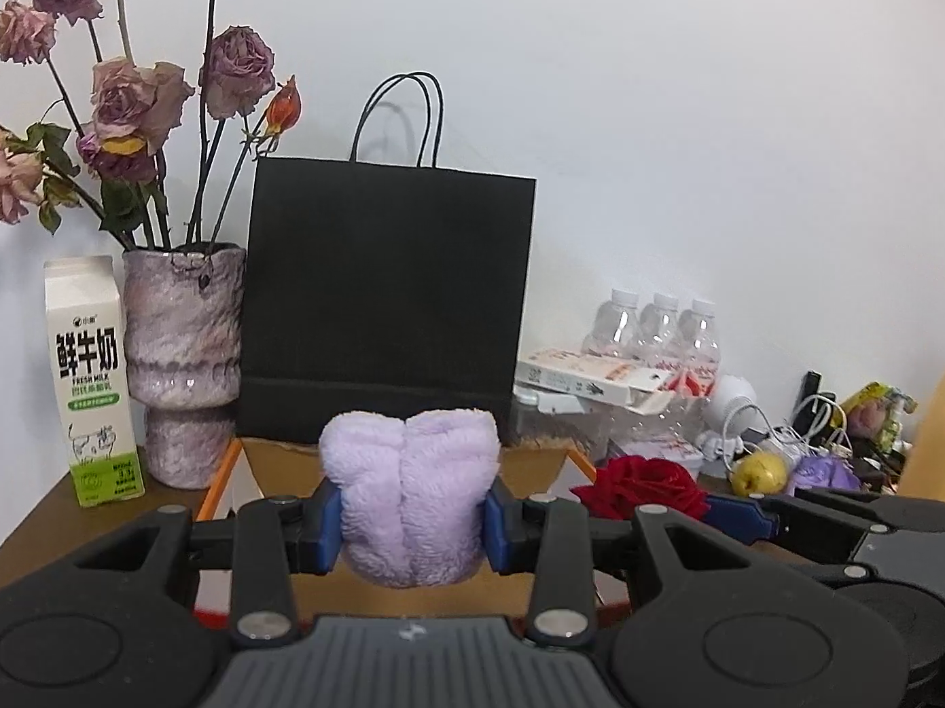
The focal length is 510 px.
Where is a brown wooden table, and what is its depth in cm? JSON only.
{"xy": [30, 539], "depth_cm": 33.4}
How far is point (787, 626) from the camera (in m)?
0.048
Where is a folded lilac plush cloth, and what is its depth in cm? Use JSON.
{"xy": [410, 495], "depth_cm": 12.3}
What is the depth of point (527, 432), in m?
0.497
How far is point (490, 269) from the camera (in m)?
0.438
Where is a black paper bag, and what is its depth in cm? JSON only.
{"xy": [386, 301], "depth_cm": 44.5}
